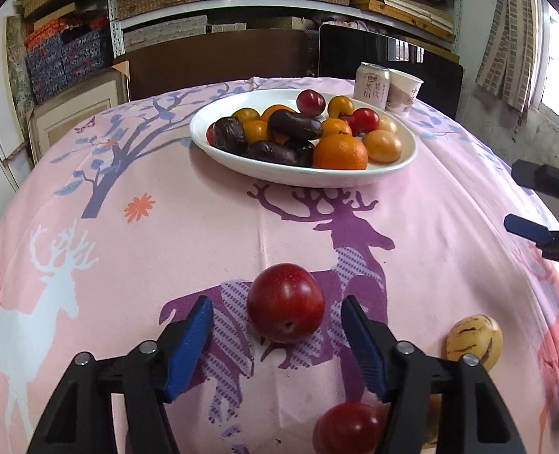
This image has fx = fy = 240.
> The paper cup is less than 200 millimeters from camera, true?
No
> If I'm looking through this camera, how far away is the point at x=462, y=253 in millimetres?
Roughly 164 millimeters from the viewpoint.
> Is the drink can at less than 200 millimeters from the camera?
No
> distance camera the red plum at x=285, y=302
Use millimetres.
Somewhere near 102 millimeters.
